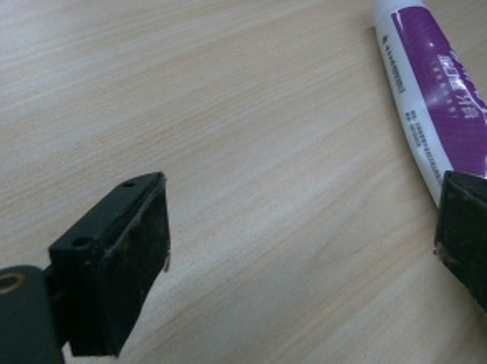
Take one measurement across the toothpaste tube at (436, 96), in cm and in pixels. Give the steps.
Physical size ~ 3.5 cm
Edges: (399, 112), (473, 82)
Size in pixels = sqrt((473 - 399)**2 + (112 - 82)**2) = 80 px
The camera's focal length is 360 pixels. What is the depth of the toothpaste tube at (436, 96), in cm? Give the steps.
Distance = focal length * physical size / size in pixels = 360 * 3.5 / 80 = 15.8 cm
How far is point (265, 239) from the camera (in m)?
0.14
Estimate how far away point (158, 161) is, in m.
0.15
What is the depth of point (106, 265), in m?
0.06
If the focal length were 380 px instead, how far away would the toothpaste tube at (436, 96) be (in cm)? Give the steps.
Distance = focal length * physical size / size in pixels = 380 * 3.5 / 80 = 16.6 cm
